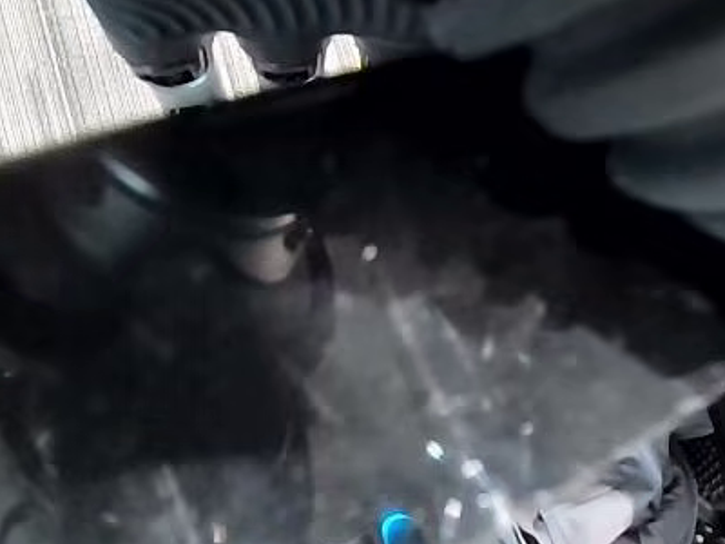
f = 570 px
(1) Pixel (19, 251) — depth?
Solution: That's 79 mm.
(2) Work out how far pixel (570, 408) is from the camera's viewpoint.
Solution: About 86 mm from the camera.
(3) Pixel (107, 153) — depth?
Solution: The camera is 84 mm from pixel (107, 153).
